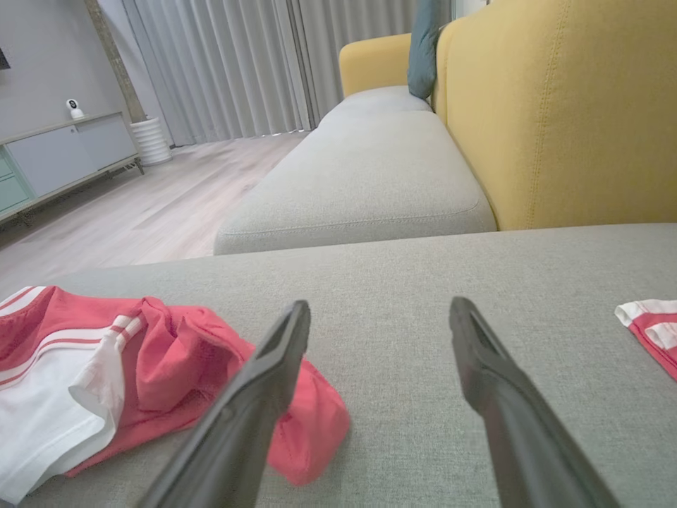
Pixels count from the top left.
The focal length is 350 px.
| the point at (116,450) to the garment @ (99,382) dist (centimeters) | 5 |
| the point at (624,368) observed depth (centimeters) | 22 |
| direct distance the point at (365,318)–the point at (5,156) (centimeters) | 264 |
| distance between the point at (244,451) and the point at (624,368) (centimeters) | 27 |
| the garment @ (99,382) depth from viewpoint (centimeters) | 23 |
